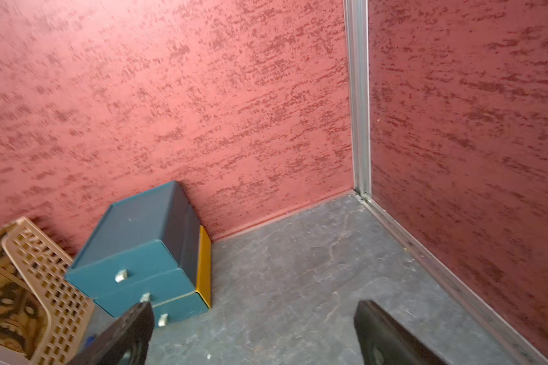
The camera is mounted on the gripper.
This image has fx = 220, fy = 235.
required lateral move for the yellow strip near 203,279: Left.
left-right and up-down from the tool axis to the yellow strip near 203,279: 4.4 inches to the left and 12.1 inches down.
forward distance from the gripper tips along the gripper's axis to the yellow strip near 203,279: 12.0 inches.
